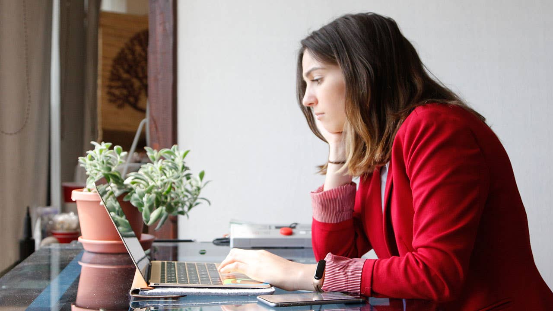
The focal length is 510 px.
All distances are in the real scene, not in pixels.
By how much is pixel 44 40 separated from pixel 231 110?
152 centimetres

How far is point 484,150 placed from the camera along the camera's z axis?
87 cm

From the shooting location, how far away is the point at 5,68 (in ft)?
7.89

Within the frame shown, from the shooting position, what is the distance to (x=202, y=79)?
7.03 feet

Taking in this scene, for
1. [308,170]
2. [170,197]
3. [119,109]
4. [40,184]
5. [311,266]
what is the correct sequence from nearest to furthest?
[311,266]
[170,197]
[308,170]
[40,184]
[119,109]

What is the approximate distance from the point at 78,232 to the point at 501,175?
2.08 m

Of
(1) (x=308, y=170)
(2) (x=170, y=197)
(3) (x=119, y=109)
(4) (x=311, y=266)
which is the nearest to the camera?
(4) (x=311, y=266)

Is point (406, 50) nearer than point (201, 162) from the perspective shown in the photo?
Yes

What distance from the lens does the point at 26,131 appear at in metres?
2.66

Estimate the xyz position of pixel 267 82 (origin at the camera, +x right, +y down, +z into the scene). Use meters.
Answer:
(-0.04, -0.30, 2.11)

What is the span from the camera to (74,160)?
13.0 ft

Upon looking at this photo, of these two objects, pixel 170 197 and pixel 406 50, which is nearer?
pixel 406 50

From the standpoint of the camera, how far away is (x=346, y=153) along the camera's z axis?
116cm

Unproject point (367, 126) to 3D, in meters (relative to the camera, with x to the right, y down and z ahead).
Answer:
(0.19, -0.06, 1.04)

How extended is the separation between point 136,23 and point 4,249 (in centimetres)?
280

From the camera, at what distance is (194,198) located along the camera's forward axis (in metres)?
1.34

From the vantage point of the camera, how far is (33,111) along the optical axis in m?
2.76

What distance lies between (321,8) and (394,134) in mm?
1197

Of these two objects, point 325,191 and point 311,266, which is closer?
point 311,266

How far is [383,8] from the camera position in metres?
2.00

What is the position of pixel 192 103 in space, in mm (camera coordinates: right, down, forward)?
(-352, -217, 2150)

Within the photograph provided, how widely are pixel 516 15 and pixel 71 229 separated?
2140 mm

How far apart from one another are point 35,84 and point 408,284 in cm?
256
